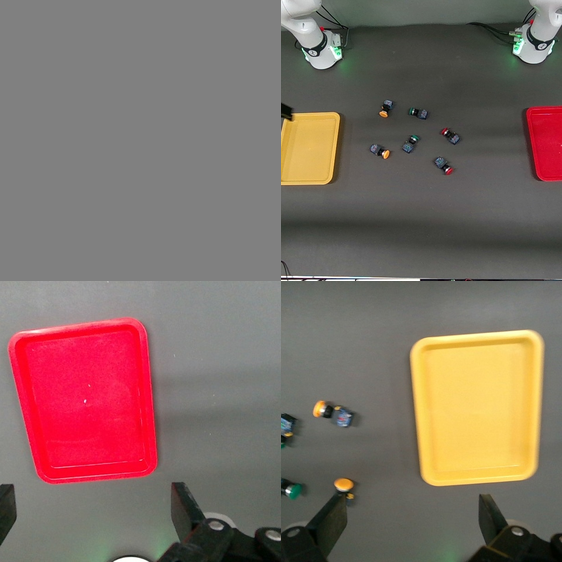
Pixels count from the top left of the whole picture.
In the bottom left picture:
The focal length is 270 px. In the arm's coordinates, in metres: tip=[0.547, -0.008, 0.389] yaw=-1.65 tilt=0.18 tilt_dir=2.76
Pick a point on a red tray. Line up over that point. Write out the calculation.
Red tray: at (85, 400)
Where the gripper would land: (116, 379)
Error right in the picture ~ -0.066 m
Error up in the picture ~ -0.043 m
Picture right, in the arm's axes = (cos(yaw), sin(yaw)) = (cos(-1.65), sin(-1.65)) = (-0.079, -0.997)
Picture up, in the arm's axes = (-sin(yaw), cos(yaw)) = (0.997, -0.079)
Move = error right * picture right + error up * picture up = -0.066 * (-0.079, -0.997) + (-0.043) * (0.997, -0.079) = (-0.038, 0.069) m
New position = tip + move = (0.547, -0.008) + (-0.038, 0.069) = (0.509, 0.061) m
Distance to move = sqrt((-0.038)**2 + 0.069**2) = 0.079 m
Lined up before moving (within 0.02 m)? 0.079 >= 0.02, so no
